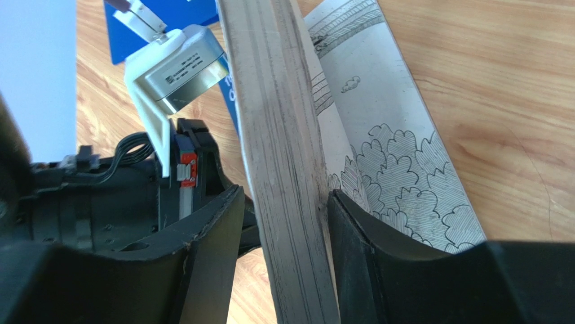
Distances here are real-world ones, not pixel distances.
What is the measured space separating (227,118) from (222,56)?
128mm

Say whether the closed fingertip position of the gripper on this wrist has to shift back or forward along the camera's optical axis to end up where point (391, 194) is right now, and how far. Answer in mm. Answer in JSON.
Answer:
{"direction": "forward", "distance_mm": 43}

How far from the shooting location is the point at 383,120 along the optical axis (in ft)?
0.62

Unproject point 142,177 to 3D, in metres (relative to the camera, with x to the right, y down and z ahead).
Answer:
(-0.082, 0.010, 0.167)

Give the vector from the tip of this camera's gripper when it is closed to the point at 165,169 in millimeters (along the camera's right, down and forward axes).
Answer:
(-64, -12, 8)

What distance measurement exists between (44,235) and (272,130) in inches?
5.02

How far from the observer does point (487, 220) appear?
162 mm

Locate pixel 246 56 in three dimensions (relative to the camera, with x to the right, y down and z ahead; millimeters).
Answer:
(-16, -45, 123)

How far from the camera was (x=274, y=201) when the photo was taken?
0.12 metres

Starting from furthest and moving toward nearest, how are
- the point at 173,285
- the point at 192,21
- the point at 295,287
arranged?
1. the point at 192,21
2. the point at 295,287
3. the point at 173,285

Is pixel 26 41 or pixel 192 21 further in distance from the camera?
pixel 26 41

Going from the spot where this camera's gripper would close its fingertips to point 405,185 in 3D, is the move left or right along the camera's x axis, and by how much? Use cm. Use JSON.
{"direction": "right", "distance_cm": 7.9}

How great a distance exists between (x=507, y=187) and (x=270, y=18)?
0.15 m

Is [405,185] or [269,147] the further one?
[405,185]

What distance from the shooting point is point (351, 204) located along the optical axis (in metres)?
0.12

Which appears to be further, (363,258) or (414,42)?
(414,42)

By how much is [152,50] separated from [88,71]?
40.1 cm

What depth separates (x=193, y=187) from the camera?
16.6cm

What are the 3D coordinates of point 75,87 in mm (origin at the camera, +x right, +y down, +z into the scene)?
(-390, -136, 536)

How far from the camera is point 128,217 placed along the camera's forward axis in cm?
16.1

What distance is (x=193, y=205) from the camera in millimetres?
169

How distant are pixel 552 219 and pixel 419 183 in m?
0.06

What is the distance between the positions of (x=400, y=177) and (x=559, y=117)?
82mm

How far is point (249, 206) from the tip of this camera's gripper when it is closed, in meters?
0.07

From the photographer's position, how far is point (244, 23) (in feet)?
0.41

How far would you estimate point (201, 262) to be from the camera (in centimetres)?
7.9

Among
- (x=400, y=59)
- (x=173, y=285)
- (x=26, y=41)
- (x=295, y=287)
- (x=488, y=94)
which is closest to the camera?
(x=173, y=285)
